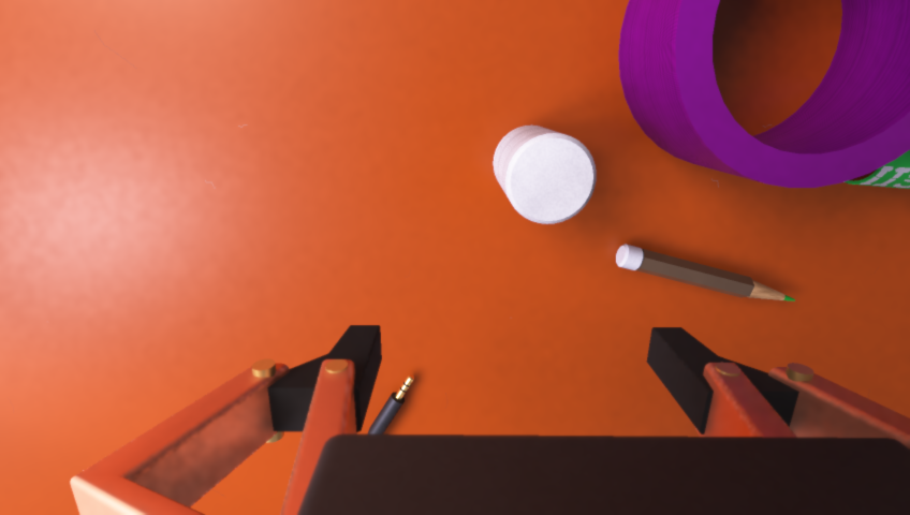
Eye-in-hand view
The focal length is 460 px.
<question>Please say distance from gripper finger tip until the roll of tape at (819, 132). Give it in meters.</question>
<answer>0.143 meters</answer>
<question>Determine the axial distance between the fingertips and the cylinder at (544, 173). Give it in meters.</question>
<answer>0.044 meters</answer>
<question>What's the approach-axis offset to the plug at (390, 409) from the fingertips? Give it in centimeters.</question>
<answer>8.3 centimeters</answer>
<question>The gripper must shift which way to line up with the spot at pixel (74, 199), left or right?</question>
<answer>Left</answer>
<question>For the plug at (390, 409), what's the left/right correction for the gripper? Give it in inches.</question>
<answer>1.9 inches left</answer>
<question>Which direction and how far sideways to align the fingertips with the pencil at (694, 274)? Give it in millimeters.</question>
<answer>89 millimeters right</answer>
